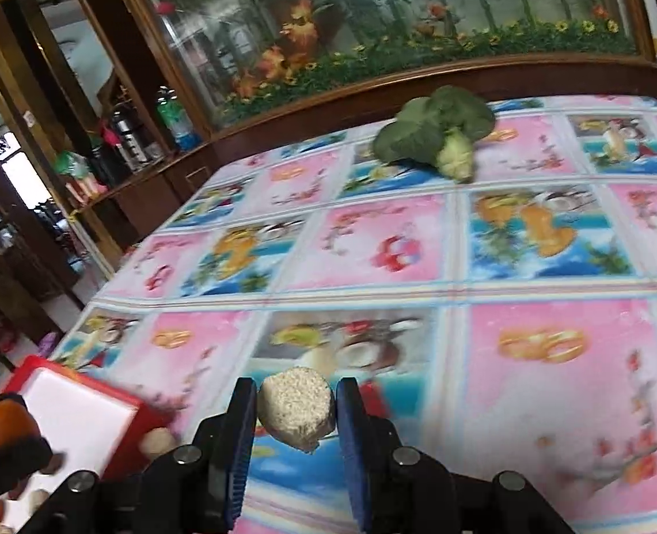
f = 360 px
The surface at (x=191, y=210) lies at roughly five hundred thirty-nine millimetres from the camera.
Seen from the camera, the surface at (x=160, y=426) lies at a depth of two hundred two millimetres.
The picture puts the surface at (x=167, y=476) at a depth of sixty-two millimetres.
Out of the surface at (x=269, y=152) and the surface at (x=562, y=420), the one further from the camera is the surface at (x=269, y=152).
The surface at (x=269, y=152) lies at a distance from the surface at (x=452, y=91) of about three hundred fifty-eight millimetres.
